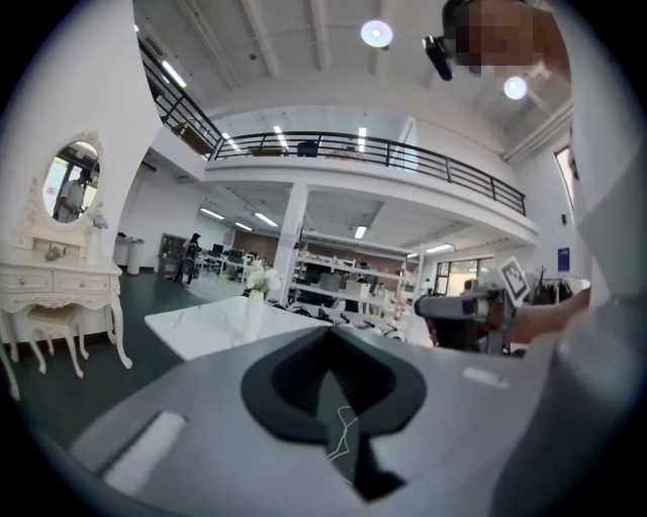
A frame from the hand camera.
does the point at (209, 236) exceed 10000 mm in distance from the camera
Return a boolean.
false
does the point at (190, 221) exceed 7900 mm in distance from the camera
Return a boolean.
false
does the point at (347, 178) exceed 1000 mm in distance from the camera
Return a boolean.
true
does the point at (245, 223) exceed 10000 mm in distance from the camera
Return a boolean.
false
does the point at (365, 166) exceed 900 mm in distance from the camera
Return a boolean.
true
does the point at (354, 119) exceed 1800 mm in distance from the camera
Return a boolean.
true
